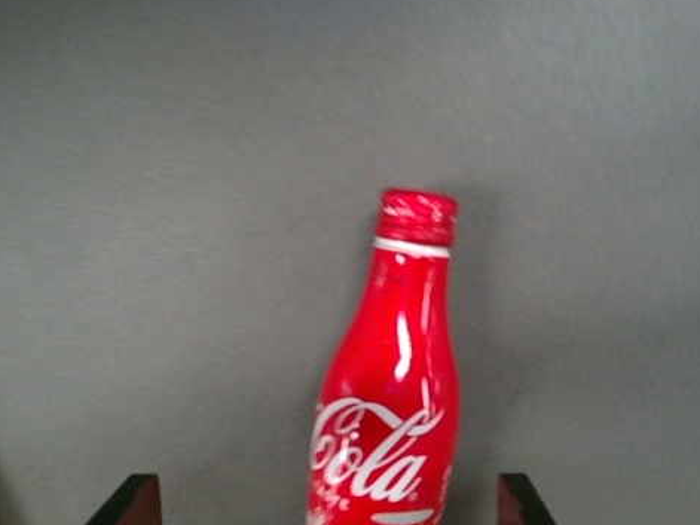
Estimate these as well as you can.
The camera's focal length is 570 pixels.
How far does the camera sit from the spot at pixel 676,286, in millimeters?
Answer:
220 millimeters
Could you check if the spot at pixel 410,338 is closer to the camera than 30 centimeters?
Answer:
yes
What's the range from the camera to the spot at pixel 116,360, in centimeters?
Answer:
24.6 centimeters
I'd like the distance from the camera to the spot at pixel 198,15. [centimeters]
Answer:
23.1 centimeters
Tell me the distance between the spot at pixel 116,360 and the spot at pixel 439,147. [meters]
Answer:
0.162 meters
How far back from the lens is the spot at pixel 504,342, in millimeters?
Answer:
229 millimeters
